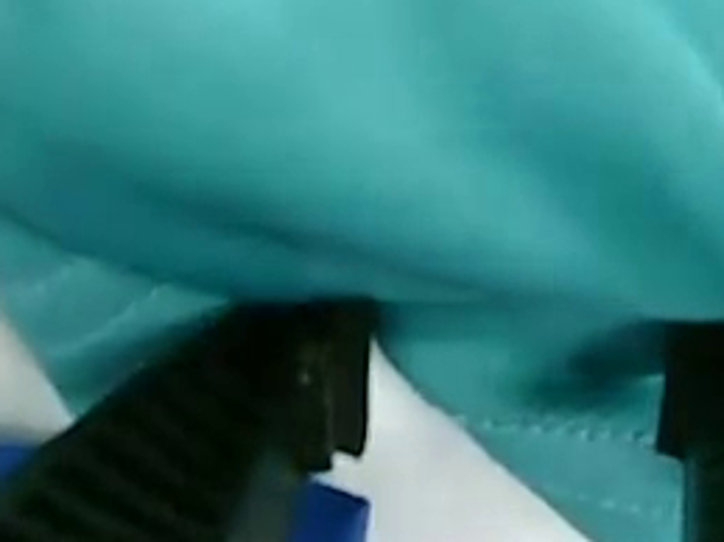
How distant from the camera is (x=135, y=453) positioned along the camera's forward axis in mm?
102

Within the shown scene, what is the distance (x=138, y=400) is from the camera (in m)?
0.107

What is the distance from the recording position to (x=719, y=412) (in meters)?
0.106

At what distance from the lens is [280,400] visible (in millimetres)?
110

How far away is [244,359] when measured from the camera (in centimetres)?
11.3

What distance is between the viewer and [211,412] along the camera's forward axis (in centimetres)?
10.7
